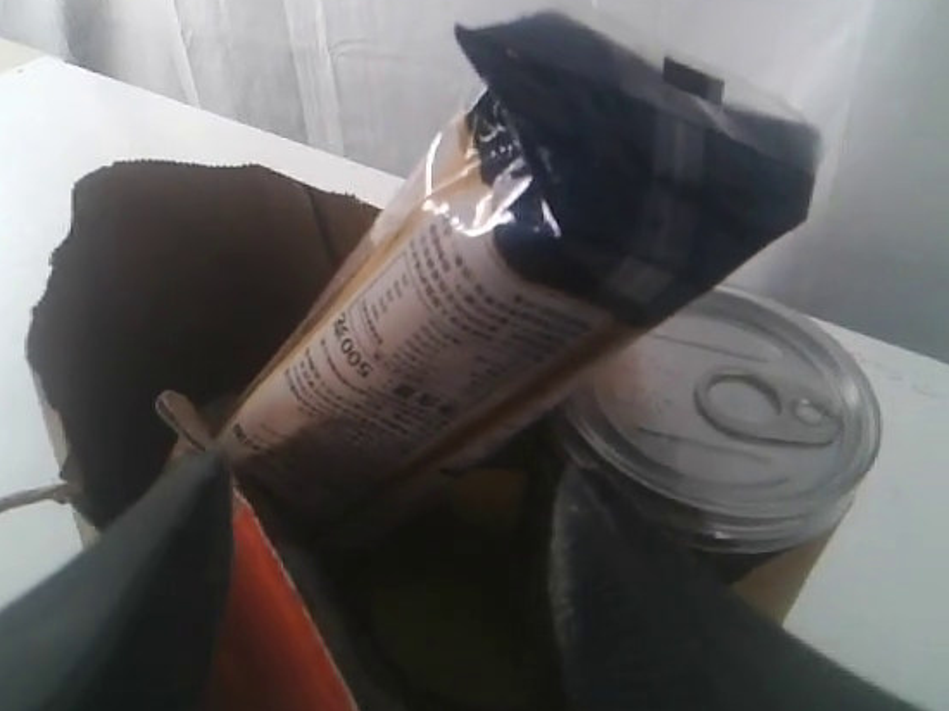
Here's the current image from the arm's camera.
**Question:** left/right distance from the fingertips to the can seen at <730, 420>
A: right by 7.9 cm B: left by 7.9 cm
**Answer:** A

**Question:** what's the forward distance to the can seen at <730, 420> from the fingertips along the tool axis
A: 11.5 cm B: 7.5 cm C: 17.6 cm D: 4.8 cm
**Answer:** B

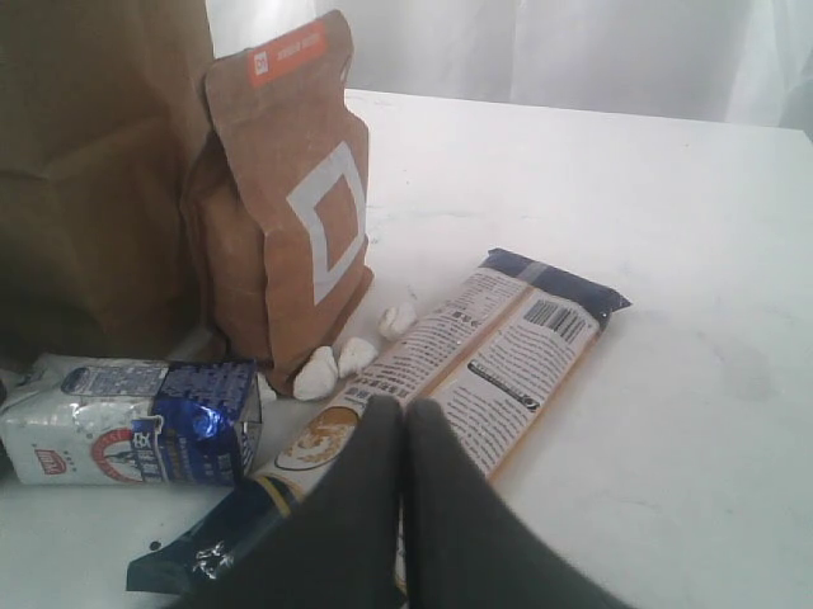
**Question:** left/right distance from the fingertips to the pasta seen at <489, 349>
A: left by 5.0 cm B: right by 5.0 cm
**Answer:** B

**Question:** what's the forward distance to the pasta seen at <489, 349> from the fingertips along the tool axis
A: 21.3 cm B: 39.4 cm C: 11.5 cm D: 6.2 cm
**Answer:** A

